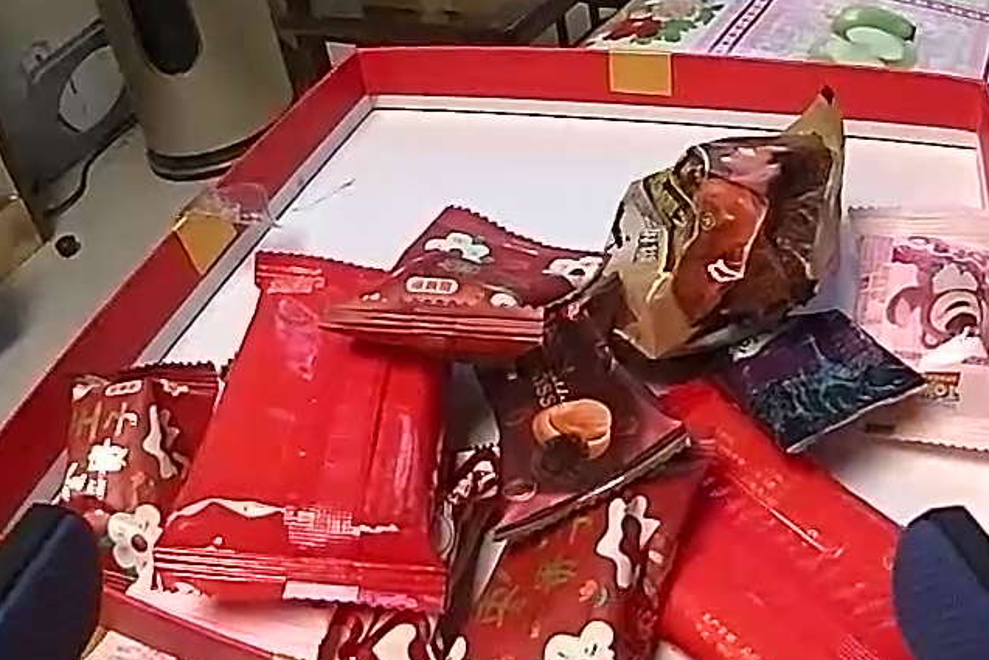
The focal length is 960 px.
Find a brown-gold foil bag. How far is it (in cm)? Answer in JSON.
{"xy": [732, 249], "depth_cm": 22.3}
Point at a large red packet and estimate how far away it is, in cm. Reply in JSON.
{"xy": [320, 466], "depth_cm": 20.4}
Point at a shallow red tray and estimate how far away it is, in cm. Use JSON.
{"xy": [662, 78], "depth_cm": 36.3}
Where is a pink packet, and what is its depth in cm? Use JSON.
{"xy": [941, 295], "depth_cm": 23.1}
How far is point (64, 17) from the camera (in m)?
1.964
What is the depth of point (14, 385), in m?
1.545
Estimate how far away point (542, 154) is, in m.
0.363
